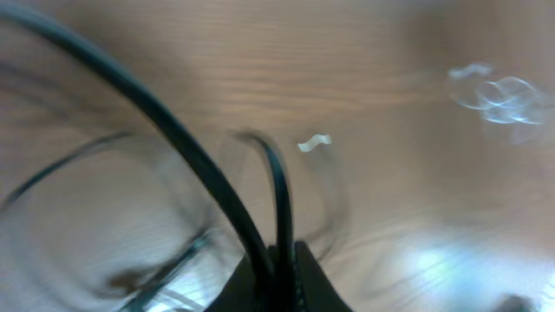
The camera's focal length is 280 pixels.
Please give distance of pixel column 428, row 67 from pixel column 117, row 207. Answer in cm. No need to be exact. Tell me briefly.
From pixel column 428, row 67 to pixel column 117, row 207 it is 49 centimetres.
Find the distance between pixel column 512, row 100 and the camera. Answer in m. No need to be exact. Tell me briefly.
The distance from the camera to pixel column 512, row 100 is 0.60 metres.
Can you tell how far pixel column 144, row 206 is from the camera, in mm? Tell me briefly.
Pixel column 144, row 206 sits 238 millimetres from the camera.
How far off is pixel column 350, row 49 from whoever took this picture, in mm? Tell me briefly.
From where the picture was taken, pixel column 350, row 49 is about 380 millimetres away.
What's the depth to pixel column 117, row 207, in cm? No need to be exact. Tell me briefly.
Measured from the camera, pixel column 117, row 207 is 23 centimetres away.
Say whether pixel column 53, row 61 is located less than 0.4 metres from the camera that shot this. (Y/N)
Y
